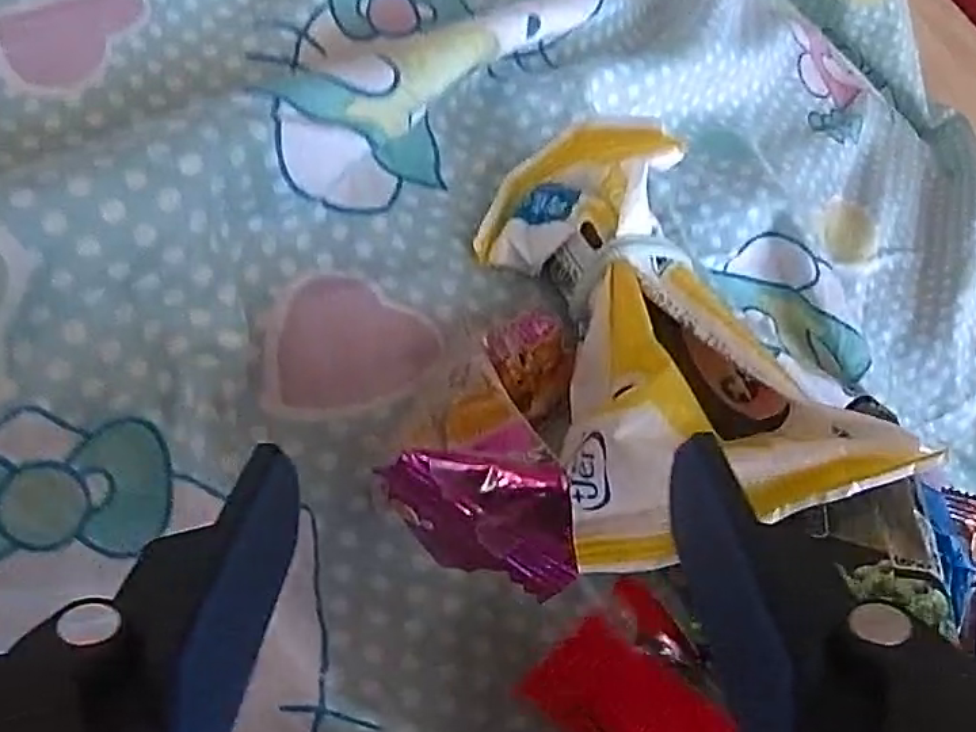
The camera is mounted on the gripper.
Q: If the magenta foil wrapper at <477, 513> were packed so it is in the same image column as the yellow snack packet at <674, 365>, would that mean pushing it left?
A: no
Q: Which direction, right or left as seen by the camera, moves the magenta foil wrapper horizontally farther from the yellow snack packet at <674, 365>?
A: left
